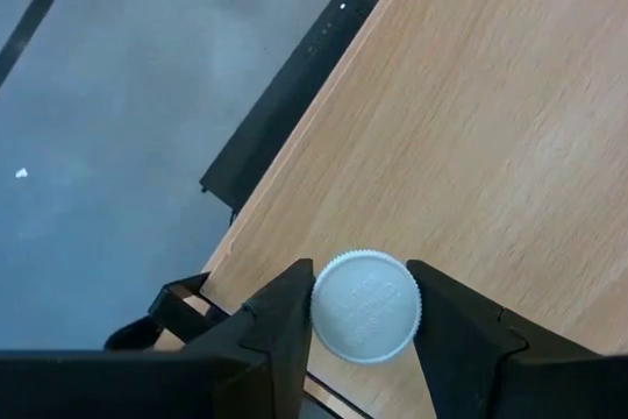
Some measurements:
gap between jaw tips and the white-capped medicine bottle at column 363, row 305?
about 0.023 m
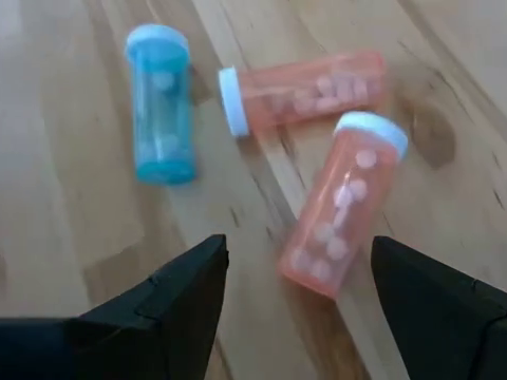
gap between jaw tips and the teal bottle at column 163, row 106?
about 0.084 m
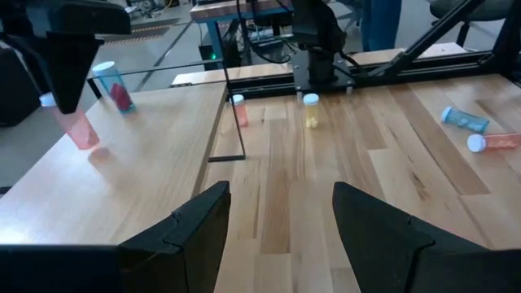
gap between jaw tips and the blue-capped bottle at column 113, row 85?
about 0.307 m
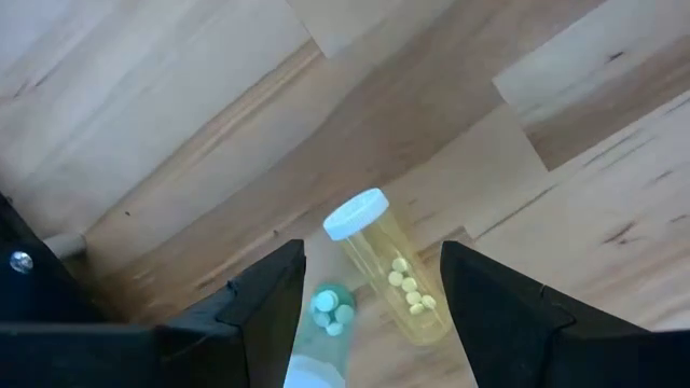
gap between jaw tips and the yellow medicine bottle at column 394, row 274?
about 0.047 m
